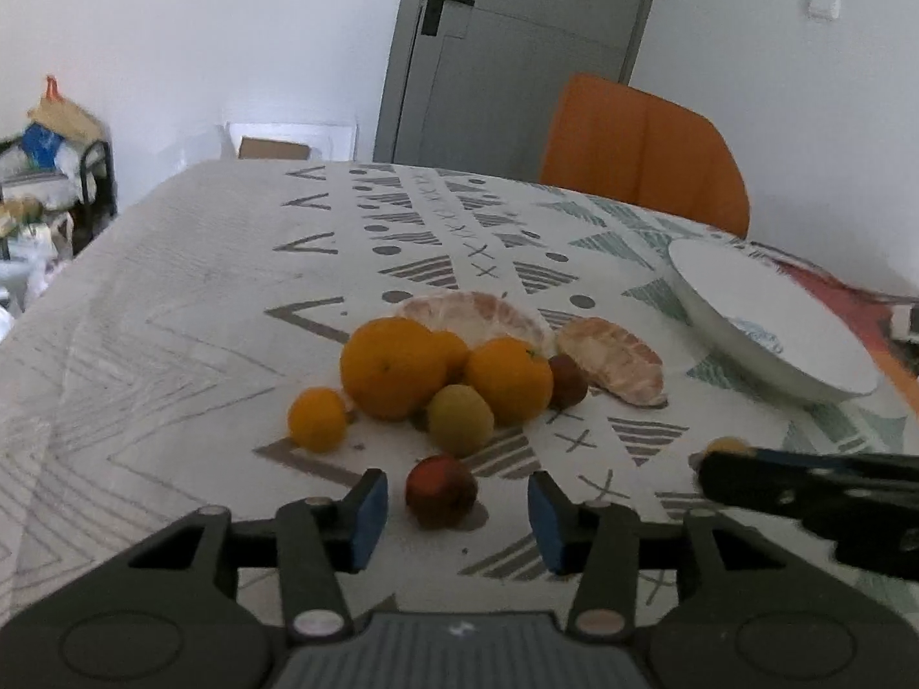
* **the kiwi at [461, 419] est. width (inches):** 1.0
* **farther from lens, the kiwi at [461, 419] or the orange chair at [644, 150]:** orange chair
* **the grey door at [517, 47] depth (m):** 1.401
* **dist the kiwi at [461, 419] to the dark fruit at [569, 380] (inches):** 2.6
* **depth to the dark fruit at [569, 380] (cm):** 22.0
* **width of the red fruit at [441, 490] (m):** 0.024
